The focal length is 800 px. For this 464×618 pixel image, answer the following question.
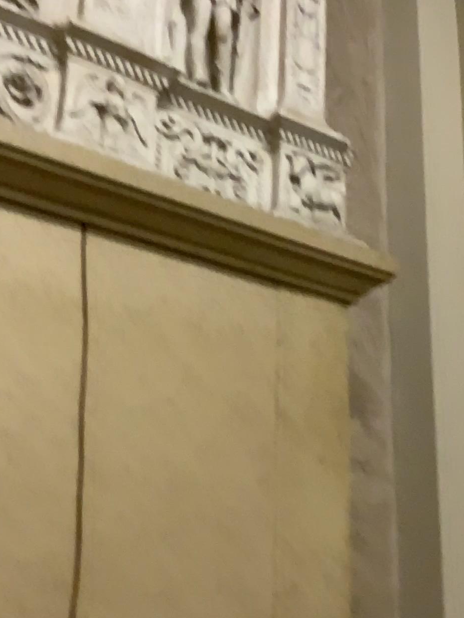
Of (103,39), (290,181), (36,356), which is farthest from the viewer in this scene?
(290,181)

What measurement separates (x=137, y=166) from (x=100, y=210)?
0.14 metres

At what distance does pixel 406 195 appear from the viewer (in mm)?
2476

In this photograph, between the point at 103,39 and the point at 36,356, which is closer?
the point at 36,356

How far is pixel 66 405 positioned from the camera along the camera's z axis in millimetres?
1502

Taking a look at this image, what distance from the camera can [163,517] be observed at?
61.5 inches

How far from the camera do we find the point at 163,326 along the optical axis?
1.68 meters

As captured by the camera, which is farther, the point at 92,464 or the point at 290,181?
the point at 290,181

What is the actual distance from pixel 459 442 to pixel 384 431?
20cm

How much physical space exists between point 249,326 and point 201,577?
553 millimetres

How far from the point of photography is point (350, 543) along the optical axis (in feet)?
7.08

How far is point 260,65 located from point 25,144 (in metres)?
0.89

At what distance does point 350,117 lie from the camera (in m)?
2.59

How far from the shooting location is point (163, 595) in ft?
4.99

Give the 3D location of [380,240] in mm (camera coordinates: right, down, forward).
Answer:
(445, -204, 2449)

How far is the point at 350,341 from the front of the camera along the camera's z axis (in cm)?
236

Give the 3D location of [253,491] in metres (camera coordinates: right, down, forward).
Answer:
(0.05, 0.39, 1.71)

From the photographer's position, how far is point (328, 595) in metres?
1.74

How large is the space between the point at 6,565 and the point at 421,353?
1.38m

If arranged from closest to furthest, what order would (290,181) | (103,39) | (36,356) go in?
(36,356) → (103,39) → (290,181)

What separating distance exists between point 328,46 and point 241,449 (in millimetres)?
1462

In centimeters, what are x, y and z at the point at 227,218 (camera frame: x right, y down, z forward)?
(-1, -19, 174)
